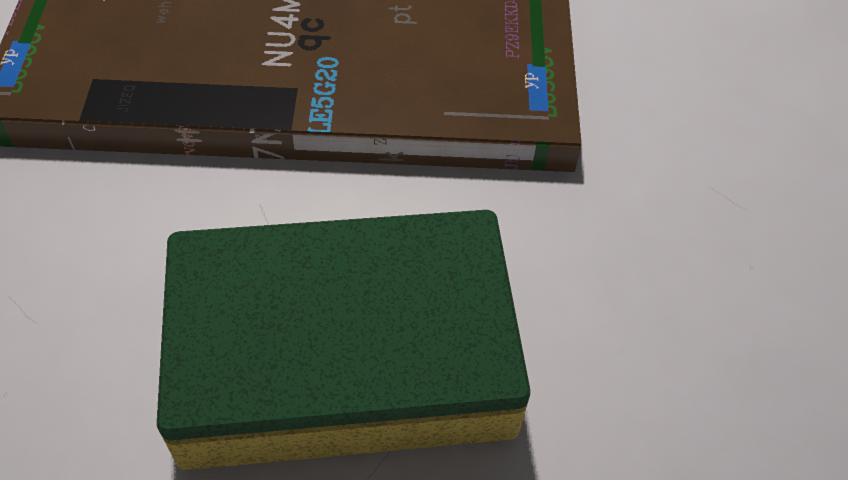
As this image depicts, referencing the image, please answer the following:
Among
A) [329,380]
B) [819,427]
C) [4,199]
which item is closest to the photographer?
[329,380]

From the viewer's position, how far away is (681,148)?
31.8 centimetres

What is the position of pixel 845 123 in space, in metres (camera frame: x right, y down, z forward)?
(0.152, -0.042, 0.327)

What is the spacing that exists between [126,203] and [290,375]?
101mm

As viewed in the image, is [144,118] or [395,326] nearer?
[395,326]

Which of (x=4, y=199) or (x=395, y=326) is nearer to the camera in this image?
(x=395, y=326)

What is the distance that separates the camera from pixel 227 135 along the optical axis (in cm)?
30.1

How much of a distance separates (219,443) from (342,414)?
3.3 cm

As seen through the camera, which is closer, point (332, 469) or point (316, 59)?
point (332, 469)

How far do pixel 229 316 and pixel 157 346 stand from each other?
38mm

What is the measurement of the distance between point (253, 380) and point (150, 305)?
0.199 feet

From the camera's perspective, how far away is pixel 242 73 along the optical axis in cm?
31.3

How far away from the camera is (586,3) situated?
360 millimetres

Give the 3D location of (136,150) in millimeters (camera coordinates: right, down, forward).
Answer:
(-98, -30, 308)

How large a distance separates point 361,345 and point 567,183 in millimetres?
106

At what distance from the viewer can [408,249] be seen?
0.257 m

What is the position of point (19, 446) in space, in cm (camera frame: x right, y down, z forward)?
(-11.1, 5.7, 24.9)

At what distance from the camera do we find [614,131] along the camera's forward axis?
32.2cm

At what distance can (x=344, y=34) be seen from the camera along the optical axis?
32.5cm

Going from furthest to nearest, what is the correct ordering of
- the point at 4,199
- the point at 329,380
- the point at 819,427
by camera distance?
the point at 4,199
the point at 819,427
the point at 329,380

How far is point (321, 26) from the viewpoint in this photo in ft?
1.074

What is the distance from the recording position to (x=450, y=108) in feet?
1.006

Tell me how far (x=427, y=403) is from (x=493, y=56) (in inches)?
5.59
